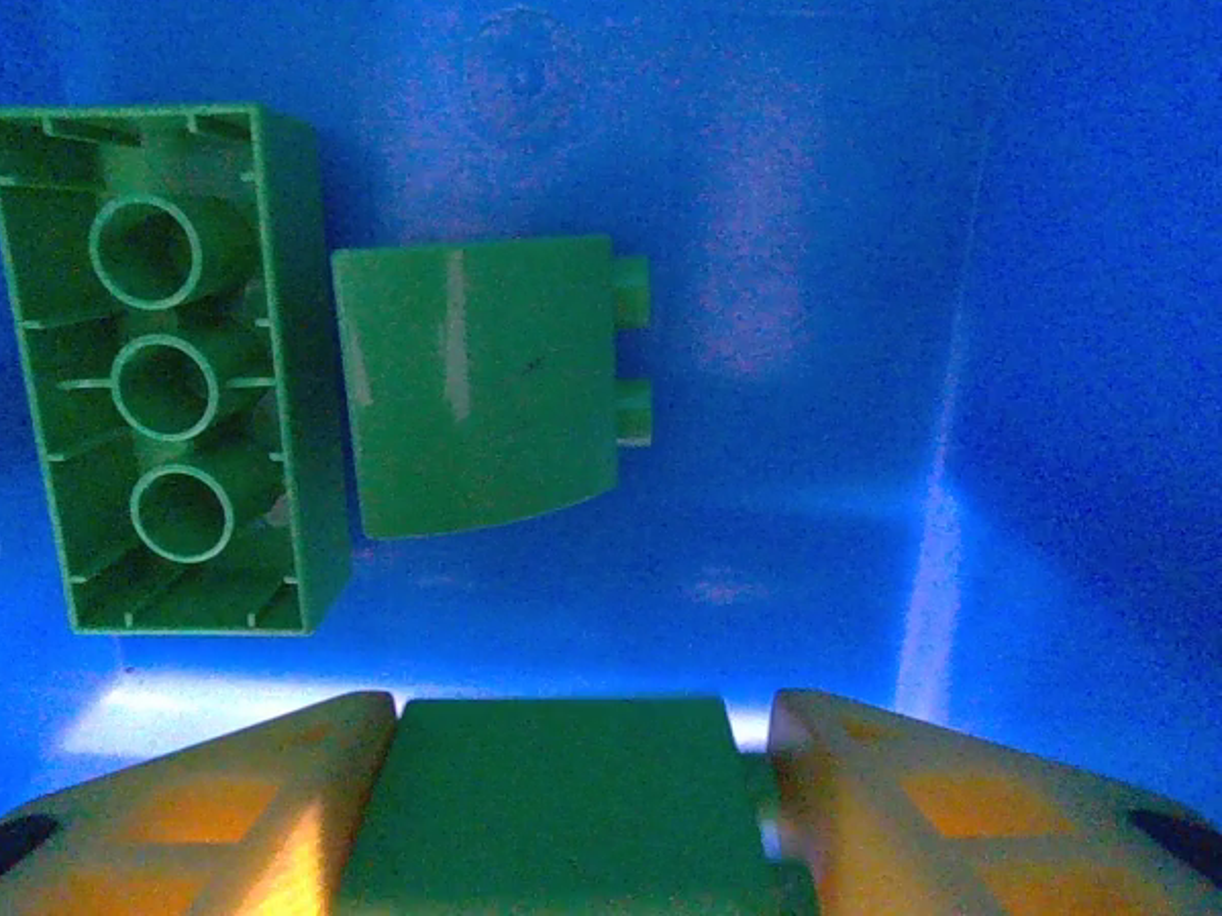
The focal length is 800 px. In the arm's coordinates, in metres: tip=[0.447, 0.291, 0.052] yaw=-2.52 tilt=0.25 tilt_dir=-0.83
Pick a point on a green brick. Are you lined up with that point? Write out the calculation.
Green brick: at (555, 815)
Going straight down, the gripper lands at: (584, 731)
Error right in the picture ≈ -0.002 m
Error up in the picture ≈ 0.002 m
Picture right, in the arm's axes = (cos(yaw), sin(yaw)) = (cos(-2.52), sin(-2.52)) = (-0.813, -0.582)
Picture up, in the arm's axes = (-sin(yaw), cos(yaw)) = (0.582, -0.813)
Move = error right × picture right + error up × picture up = -0.002 × (-0.813, -0.582) + 0.002 × (0.582, -0.813) = (0.003, 0.000) m
Target = tip + move = (0.447, 0.291) + (0.003, 0.000) = (0.450, 0.291) m
Distance to move = √(0.003² + 0.000²) = 0.003 m
Lined up (within 0.02 m)? 0.003 < 0.02, so yes
